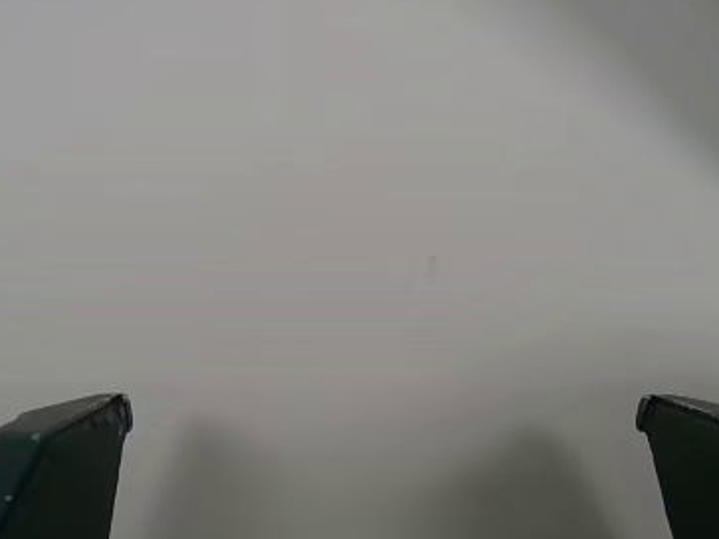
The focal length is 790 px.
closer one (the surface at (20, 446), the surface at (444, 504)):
the surface at (20, 446)
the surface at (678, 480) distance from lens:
93 mm
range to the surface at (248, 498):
109 mm
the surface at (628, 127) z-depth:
145 mm
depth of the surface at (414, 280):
129 mm
